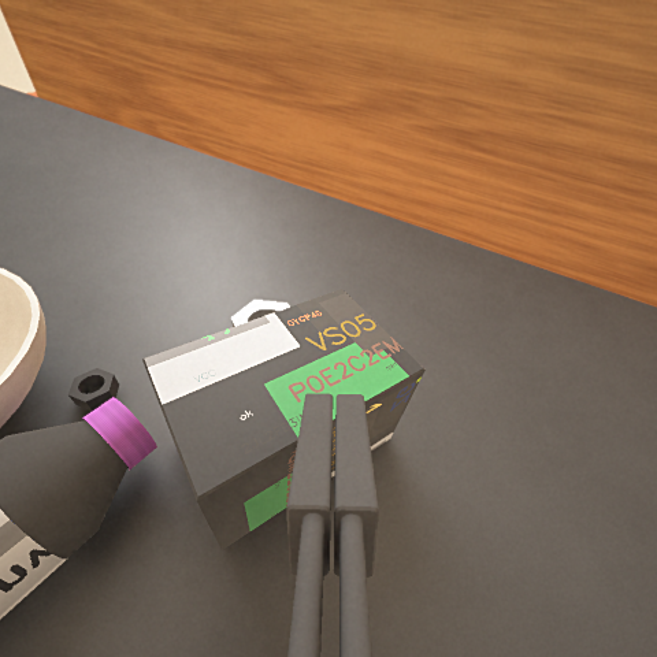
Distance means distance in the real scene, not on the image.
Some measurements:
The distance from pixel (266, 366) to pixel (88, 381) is 121 millimeters.
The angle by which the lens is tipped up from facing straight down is 45°.
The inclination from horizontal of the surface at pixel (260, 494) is 90°.
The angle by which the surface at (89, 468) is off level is 53°.
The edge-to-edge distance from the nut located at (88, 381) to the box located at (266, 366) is 43 millimeters.
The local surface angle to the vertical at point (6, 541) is 43°.
